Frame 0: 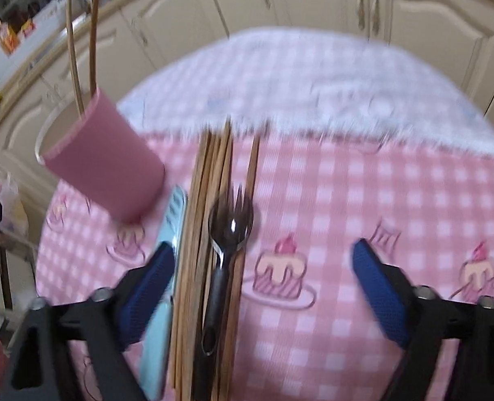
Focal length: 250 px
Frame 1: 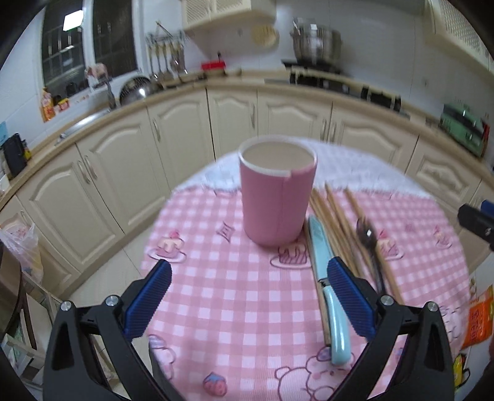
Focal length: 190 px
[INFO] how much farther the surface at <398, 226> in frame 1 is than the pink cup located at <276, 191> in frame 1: 0.061 m
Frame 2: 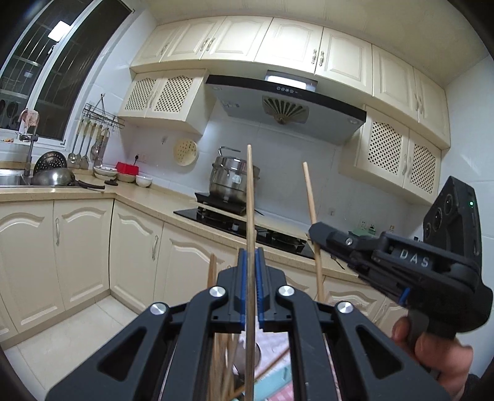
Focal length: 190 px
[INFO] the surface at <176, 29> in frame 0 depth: 0.937 m
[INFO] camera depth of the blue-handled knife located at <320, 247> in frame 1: 0.222 m
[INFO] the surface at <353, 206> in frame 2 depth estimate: 1.266 m
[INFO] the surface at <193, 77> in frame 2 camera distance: 1.086 m
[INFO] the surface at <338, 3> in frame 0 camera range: 0.530 m
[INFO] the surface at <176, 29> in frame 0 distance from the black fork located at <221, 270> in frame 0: 1.167 m
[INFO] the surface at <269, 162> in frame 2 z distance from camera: 1.364 m
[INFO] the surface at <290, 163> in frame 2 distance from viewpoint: 1.338 m
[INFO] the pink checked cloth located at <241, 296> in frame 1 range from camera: 0.188 m
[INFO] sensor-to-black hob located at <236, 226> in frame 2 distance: 0.934 m
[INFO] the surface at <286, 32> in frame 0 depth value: 0.297 m
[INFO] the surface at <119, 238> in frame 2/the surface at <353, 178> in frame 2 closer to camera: The surface at <119, 238> in frame 2
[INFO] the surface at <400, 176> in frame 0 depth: 0.172 m
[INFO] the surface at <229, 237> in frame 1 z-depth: 0.247 m
